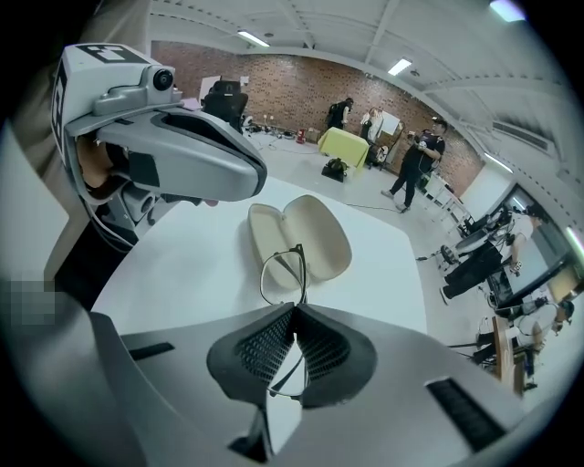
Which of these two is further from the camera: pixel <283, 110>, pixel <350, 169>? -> Pixel <283, 110>.
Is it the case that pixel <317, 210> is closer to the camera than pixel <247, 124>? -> Yes.
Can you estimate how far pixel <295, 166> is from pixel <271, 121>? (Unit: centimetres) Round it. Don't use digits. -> Two hundred eighty-eight centimetres.
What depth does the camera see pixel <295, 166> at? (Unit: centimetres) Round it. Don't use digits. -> Two hundred thirty-five centimetres.
